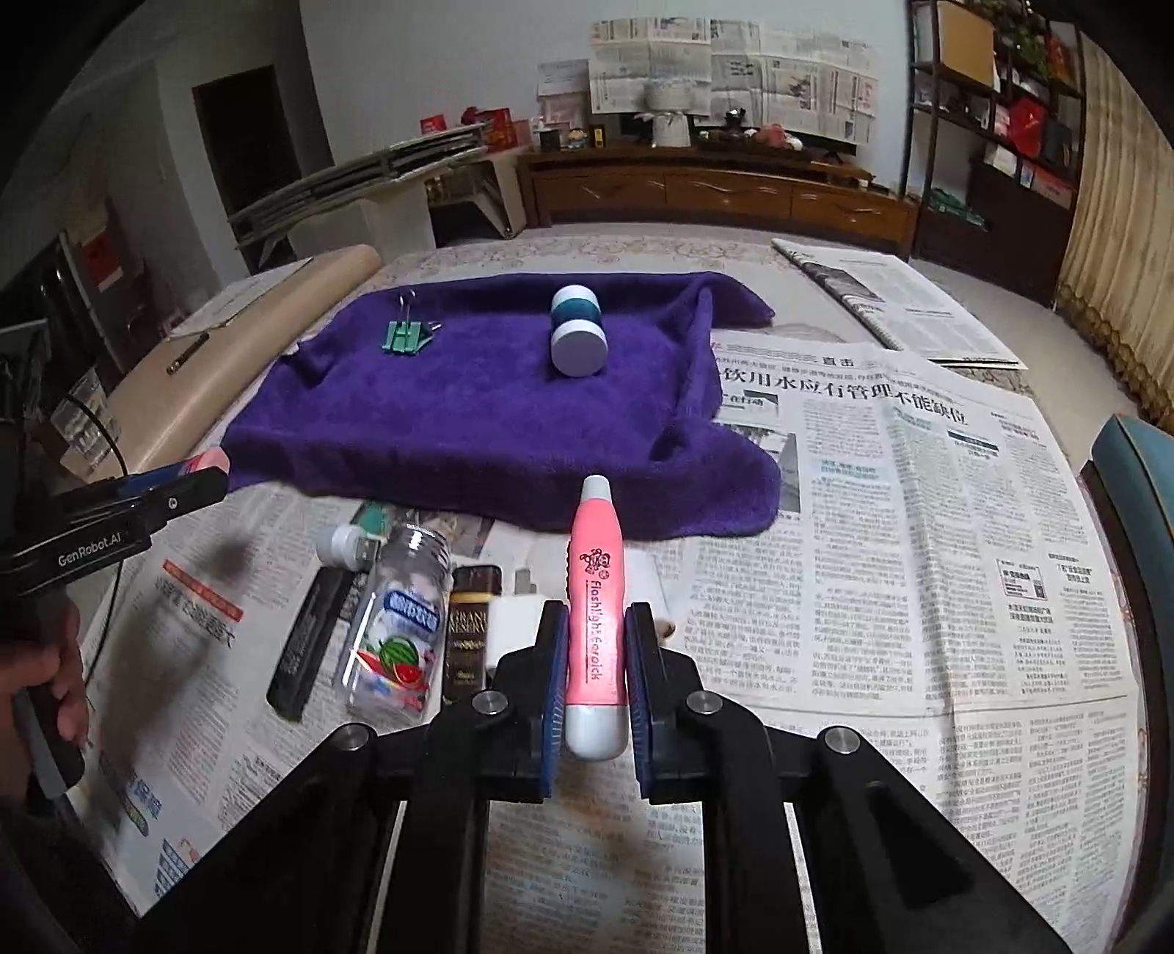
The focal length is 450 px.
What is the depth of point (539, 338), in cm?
32.6
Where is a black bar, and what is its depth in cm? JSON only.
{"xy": [309, 639], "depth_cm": 17.6}
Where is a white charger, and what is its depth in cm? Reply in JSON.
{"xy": [514, 624], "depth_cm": 15.8}
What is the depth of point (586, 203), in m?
1.76
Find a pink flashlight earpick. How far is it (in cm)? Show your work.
Pixel: (596, 610)
Opposite edges: (569, 618), (624, 618)
Size in the image = 624 - 569 = 55 px
True size ≈ 1.5 cm
Distance from the camera = focal length · true size / size in the image = 450 · 1.5 / 55 = 12.3 cm
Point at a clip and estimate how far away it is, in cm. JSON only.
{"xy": [404, 335], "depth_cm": 33.8}
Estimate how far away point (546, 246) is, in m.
0.50
